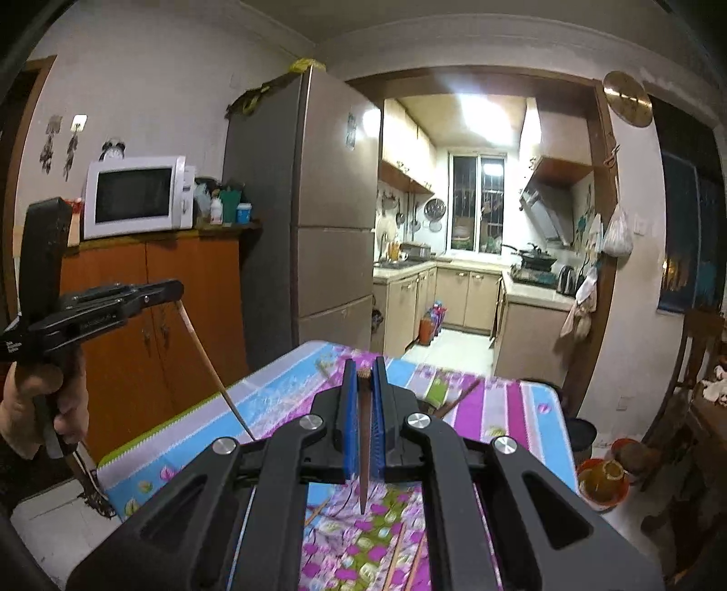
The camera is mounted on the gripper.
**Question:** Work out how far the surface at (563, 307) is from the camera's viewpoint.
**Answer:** Its depth is about 137.9cm.

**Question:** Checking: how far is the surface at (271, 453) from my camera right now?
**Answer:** Close to 5.8cm.

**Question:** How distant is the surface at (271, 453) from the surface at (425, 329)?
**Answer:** Just about 282.8cm.

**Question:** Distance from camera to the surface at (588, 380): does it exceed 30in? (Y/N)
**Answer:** Y

